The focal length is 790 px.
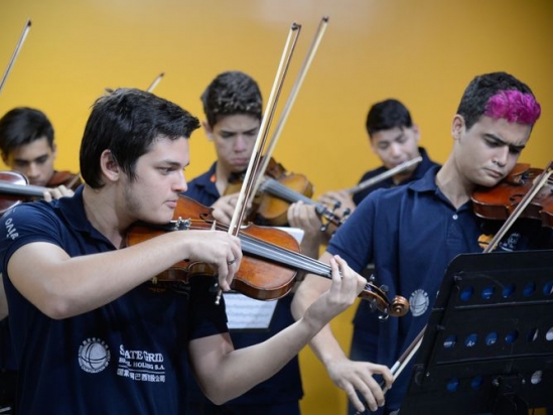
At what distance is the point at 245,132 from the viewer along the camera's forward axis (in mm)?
2768

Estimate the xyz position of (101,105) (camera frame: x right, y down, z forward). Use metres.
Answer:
(-0.38, -0.22, 1.68)

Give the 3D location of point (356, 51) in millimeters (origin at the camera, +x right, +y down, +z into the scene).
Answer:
(403, -788, 3975)

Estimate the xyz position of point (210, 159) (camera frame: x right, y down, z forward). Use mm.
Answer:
(-319, -230, 3767)

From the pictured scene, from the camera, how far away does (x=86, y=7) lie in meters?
3.59

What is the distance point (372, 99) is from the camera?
13.1 ft

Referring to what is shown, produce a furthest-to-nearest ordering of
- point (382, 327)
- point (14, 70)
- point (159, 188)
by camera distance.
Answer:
1. point (14, 70)
2. point (382, 327)
3. point (159, 188)

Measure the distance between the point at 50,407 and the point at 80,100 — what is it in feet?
7.47

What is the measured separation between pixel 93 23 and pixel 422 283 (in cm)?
219

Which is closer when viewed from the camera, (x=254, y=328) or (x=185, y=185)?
(x=185, y=185)

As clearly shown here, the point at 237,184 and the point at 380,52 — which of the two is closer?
the point at 237,184

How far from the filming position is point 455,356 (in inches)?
66.4

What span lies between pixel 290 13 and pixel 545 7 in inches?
54.6

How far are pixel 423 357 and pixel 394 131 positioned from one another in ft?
6.57

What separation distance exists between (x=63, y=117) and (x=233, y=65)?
833mm

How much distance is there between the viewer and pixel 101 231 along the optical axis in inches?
66.6

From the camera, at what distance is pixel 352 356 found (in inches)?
114

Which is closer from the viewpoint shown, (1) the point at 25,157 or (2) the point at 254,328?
(2) the point at 254,328

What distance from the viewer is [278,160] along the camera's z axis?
12.6 ft

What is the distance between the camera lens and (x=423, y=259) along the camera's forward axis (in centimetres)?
214

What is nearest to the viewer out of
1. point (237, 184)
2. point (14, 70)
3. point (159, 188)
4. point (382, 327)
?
point (159, 188)

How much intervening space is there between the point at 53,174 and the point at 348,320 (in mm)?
1661

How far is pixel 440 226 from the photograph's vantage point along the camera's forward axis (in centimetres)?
218
